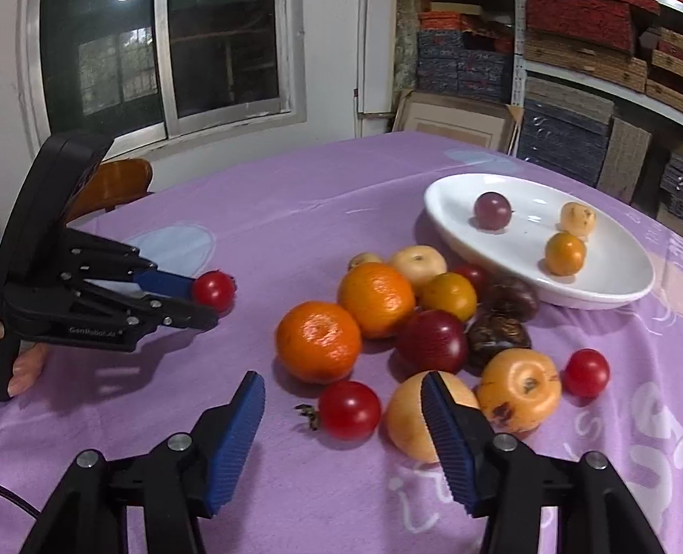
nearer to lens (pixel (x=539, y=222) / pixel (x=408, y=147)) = Pixel (x=539, y=222)
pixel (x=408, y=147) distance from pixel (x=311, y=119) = 37 in
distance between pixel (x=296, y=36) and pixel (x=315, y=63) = 6 in
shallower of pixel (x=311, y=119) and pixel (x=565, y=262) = Pixel (x=565, y=262)
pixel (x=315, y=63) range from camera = 50 in
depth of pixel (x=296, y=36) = 47 in
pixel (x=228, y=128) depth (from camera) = 49 in
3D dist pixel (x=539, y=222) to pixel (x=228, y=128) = 50 in
